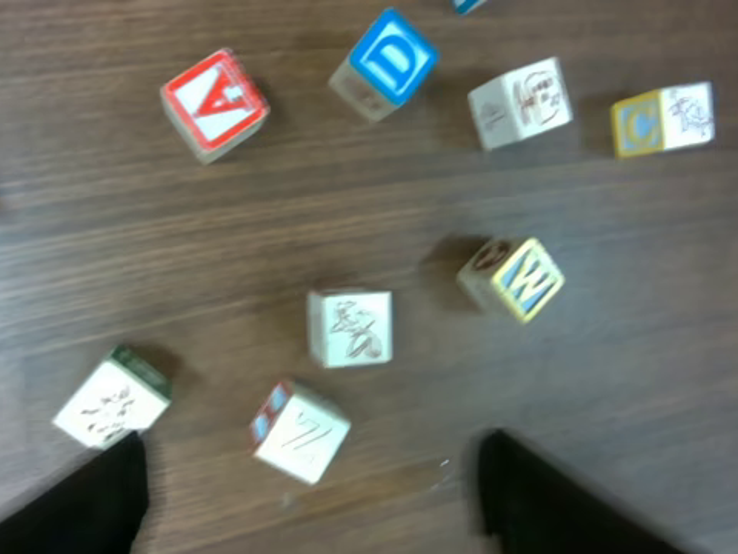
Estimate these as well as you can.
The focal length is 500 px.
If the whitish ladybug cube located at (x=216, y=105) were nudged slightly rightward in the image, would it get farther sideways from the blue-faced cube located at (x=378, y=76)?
no
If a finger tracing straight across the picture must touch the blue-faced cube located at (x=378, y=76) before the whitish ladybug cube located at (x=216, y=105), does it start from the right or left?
right
